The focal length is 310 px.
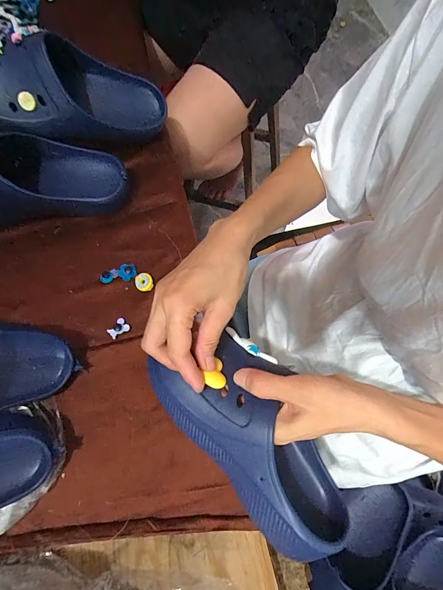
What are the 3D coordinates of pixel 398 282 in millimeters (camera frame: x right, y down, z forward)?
(169, -10, 303)

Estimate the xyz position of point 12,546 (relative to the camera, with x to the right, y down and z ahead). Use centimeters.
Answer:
(-22.1, 26.8, 30.9)

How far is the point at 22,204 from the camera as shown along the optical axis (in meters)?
0.45

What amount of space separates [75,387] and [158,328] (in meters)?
0.20

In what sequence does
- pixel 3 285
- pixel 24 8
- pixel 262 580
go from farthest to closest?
1. pixel 24 8
2. pixel 3 285
3. pixel 262 580

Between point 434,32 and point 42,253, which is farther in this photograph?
point 42,253

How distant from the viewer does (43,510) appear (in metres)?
0.33

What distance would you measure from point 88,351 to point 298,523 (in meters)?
0.30

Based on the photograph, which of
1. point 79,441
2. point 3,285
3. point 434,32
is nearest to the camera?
point 434,32

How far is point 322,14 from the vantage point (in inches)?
26.19

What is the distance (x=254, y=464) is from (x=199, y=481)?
0.388 ft

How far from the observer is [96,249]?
453 millimetres

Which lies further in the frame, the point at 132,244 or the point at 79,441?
the point at 132,244

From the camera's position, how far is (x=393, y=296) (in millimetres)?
317

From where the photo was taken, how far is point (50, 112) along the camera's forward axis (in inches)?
17.06

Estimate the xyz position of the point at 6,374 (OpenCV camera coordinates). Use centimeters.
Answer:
(-23.6, 8.9, 33.0)

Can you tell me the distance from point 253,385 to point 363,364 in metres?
0.20

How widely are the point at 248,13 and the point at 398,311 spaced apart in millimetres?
587

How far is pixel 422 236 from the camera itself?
0.27m

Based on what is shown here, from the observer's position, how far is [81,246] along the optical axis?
1.499 feet

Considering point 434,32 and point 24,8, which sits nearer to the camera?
point 434,32

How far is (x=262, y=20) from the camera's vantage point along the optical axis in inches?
23.10

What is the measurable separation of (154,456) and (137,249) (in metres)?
0.27
